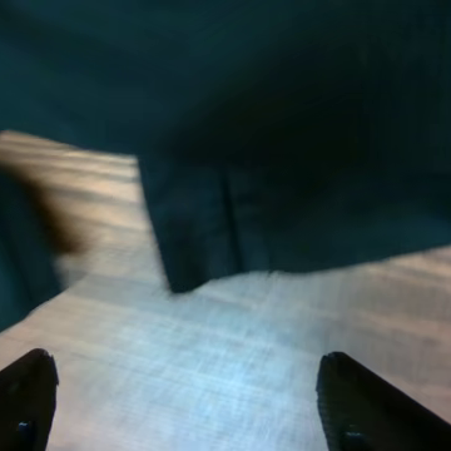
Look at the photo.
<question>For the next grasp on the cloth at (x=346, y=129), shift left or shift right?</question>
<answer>right</answer>
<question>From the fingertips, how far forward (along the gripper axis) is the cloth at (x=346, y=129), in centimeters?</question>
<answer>6</answer>
